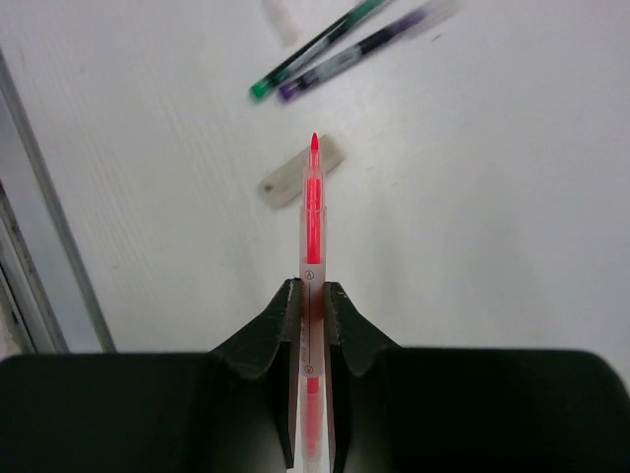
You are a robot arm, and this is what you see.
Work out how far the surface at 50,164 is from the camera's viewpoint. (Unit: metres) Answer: It's 0.236 m away.
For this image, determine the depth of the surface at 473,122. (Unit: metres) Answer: About 0.267 m from the camera.
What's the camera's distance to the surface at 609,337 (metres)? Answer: I'd say 0.281 m.
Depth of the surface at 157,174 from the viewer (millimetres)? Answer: The camera is 243 mm from the surface at 157,174.
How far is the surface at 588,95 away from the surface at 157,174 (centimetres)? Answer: That's roughly 30.6 cm.
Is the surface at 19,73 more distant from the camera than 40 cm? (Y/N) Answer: N.
